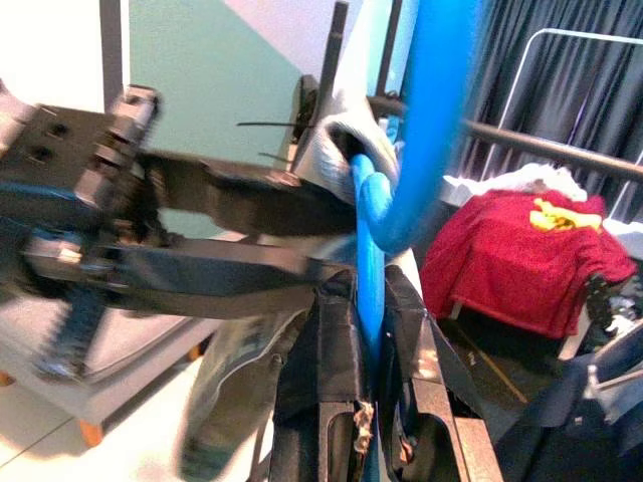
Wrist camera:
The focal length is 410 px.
* **d(the point at <366, 187>, the point at <398, 272>) (m):** 0.02
* **camera-to-point at <149, 414> distance (m):** 0.95
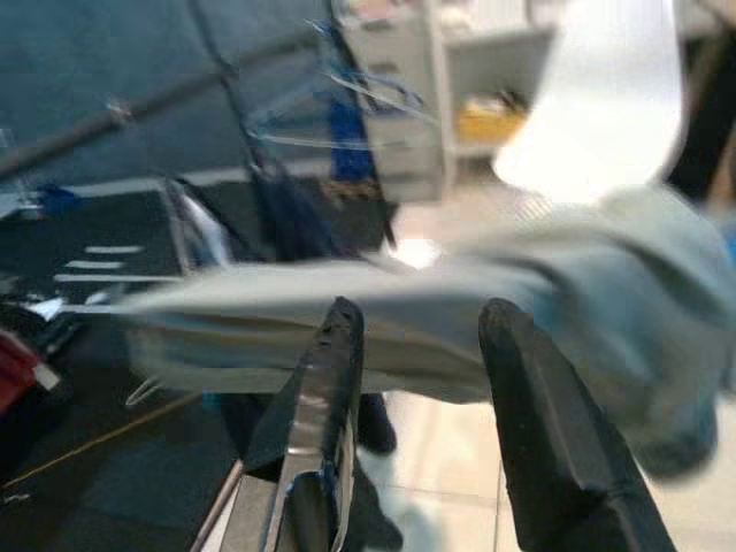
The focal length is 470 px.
* **d(the point at <538, 161>, the point at <347, 55>) (m):** 0.51
* **camera-to-point at <482, 501> distance (m):** 0.88
